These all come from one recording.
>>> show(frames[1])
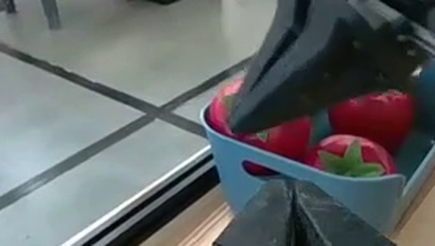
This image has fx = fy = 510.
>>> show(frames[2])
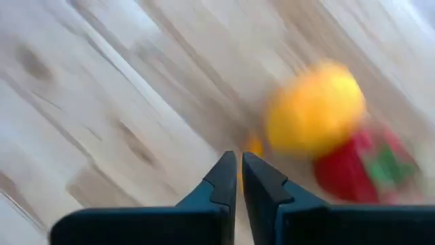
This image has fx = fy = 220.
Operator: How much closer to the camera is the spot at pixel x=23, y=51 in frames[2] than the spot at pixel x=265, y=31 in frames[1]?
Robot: 3.019 metres
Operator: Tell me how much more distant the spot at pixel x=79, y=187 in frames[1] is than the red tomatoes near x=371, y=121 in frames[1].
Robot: 1.576 metres
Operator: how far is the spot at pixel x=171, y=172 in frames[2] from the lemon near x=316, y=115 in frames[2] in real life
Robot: 0.139 metres
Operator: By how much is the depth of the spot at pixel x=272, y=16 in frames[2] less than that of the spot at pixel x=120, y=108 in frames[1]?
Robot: 2.300 metres
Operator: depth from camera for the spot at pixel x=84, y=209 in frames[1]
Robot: 1.842 metres
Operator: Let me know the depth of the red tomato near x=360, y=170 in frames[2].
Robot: 0.150 metres
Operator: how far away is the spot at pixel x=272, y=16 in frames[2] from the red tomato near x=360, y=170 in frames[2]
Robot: 0.149 metres
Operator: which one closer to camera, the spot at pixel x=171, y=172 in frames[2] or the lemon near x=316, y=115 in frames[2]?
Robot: the lemon near x=316, y=115 in frames[2]
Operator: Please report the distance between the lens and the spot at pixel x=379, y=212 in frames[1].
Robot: 0.287 metres
